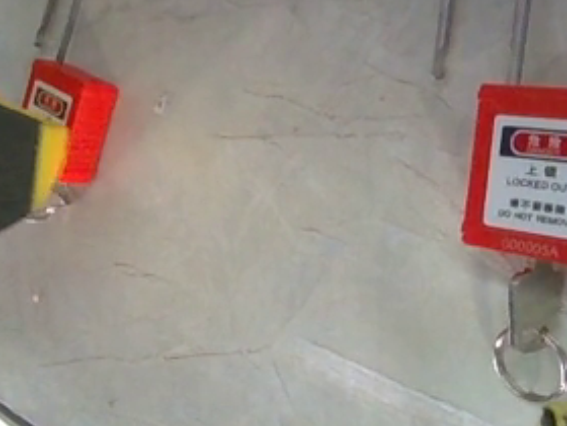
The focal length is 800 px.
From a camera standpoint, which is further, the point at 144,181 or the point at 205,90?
the point at 144,181

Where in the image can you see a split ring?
(533,368)

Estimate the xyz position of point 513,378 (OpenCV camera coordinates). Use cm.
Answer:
(6.5, 4.7, 24.4)

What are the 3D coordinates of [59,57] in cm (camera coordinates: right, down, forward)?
(-10.3, -7.1, 35.4)

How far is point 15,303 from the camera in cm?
38.1

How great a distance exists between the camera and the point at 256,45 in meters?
0.291

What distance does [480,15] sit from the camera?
0.799ft

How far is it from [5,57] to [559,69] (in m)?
0.265

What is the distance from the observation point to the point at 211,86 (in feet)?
0.998

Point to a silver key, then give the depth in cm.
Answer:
(527,307), 23.3 cm

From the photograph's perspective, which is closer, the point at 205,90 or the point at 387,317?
the point at 387,317

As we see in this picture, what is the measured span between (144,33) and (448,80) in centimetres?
13.5

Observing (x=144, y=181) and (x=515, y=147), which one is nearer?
(x=515, y=147)

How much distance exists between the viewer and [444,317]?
0.255m

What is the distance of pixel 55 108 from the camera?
32.7cm

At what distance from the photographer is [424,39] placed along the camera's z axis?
0.254 m

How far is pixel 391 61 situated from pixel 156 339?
0.148 meters

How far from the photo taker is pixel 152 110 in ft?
1.057

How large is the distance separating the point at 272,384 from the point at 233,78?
113mm
